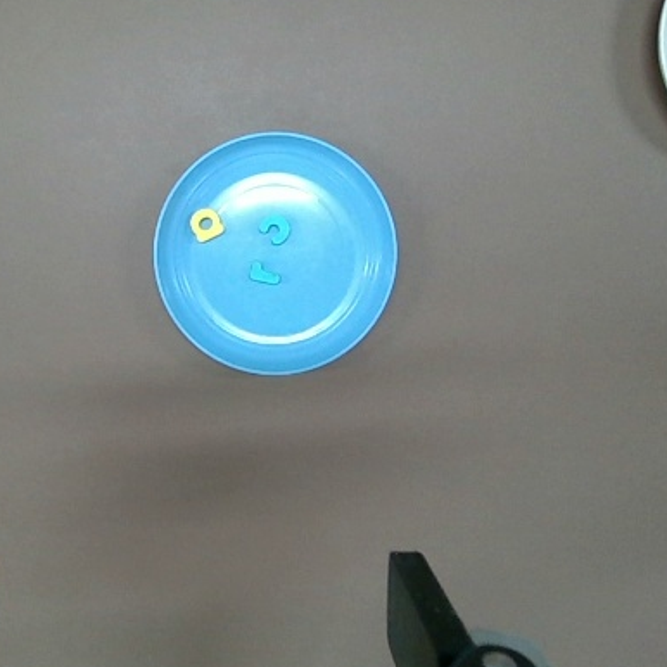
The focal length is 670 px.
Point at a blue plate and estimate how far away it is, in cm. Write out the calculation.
Pixel: (325, 323)
Opposite edges: (152, 254), (396, 254)
Span in the image = 396 - 152 = 244 px
Physical span ≈ 19.8 cm
Depth = focal length · physical span / span in the image = 670 · 19.8 / 244 = 54.4 cm
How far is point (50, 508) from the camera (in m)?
0.600
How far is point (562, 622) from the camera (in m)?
0.606
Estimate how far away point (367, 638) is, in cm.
61.0
